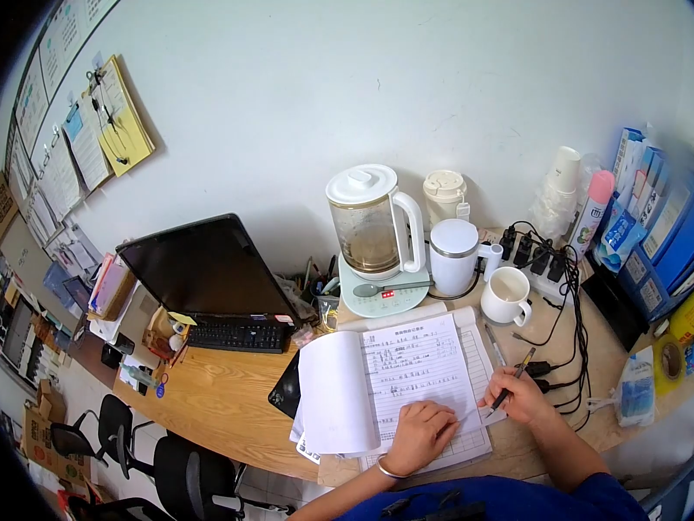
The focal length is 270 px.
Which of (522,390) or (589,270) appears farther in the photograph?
(589,270)

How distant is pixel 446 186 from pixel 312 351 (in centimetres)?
40.1

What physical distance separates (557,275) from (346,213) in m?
0.446

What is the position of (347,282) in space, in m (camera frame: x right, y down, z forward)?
(0.000, 0.046, 0.563)

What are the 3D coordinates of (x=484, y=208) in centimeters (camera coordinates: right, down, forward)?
(31.8, -12.2, 55.1)

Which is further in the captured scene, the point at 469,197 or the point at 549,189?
the point at 469,197

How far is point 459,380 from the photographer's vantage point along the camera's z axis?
383 mm

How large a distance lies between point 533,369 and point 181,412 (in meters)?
0.970

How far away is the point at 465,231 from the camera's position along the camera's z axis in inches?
17.00

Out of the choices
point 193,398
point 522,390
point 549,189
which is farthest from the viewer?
point 193,398

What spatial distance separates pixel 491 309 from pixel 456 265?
104 mm

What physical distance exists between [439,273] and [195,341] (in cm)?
84.6

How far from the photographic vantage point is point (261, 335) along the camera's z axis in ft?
2.511

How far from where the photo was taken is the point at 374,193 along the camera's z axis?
0.418 m

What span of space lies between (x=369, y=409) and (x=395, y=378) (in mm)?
70

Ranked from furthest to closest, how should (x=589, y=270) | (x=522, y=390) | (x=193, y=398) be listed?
(x=193, y=398)
(x=589, y=270)
(x=522, y=390)

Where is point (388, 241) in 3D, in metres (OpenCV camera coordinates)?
(0.083, -0.039, 0.530)

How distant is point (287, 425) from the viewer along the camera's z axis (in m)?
0.591

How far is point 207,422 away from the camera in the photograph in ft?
2.037

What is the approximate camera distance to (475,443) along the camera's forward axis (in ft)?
1.028

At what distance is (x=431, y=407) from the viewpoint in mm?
343

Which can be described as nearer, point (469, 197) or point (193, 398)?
point (469, 197)

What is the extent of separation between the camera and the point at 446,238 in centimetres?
43.9
